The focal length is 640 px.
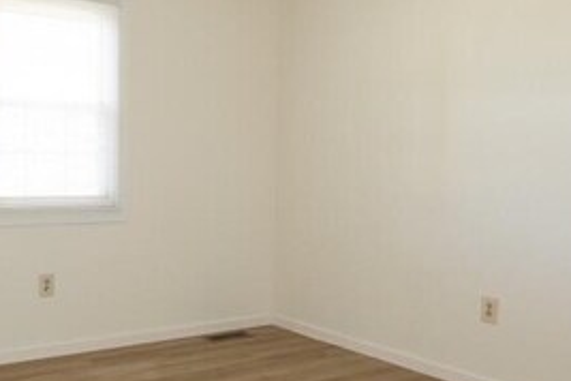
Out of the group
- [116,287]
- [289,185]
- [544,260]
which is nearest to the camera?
[544,260]

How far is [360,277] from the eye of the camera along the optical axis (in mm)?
4116

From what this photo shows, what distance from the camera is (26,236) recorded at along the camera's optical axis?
352cm

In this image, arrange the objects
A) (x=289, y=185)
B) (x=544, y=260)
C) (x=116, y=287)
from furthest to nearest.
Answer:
(x=289, y=185), (x=116, y=287), (x=544, y=260)

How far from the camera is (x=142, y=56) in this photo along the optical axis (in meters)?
3.98

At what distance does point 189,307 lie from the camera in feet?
14.0

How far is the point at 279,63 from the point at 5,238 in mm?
2304

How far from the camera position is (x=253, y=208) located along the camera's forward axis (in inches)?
182

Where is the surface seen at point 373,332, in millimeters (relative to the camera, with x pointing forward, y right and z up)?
(4030, 508, -874)

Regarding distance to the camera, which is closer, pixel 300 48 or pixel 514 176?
pixel 514 176

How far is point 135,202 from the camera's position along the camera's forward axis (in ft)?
13.1

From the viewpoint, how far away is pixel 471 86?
355 centimetres

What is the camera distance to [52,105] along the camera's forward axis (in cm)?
362

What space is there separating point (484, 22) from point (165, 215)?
2139 mm

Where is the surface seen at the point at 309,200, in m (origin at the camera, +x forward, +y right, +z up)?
(4.47, 0.13, -0.07)

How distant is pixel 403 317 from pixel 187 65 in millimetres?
2078

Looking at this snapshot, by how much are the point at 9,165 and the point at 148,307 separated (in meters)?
1.27

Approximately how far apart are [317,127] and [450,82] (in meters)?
1.02

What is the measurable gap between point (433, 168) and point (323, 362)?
1277mm

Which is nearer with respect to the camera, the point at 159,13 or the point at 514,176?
the point at 514,176

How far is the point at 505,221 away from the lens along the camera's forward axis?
342 centimetres

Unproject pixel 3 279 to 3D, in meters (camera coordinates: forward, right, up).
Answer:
(3.42, -1.61, -0.50)
